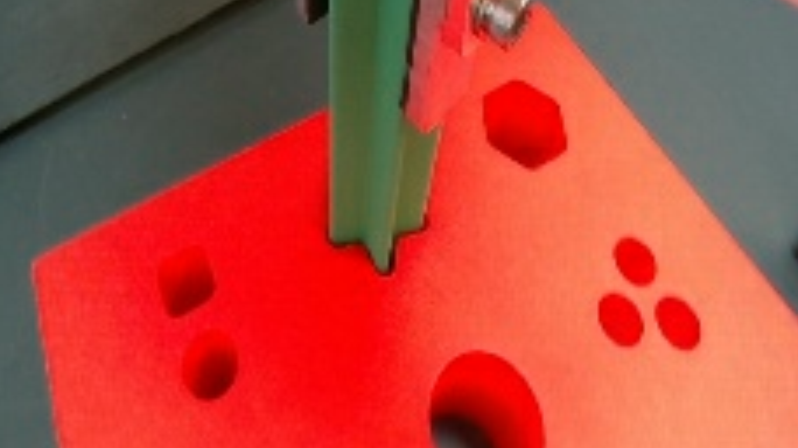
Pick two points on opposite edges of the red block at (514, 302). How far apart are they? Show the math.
Physical size ~ 25.5 cm
Edge pixels: (40, 302), (782, 302)
Size in pixels = 782 - 40 = 742 px
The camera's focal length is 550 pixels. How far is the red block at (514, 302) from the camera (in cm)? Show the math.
Distance from the camera = focal length * physical size / size in pixels = 550 * 25.5 / 742 = 18.9 cm
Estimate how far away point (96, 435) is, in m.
0.165
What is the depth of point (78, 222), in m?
0.254
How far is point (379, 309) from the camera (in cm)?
18.1
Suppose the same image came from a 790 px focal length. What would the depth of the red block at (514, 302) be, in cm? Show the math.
Distance from the camera = focal length * physical size / size in pixels = 790 * 25.5 / 742 = 27.1 cm
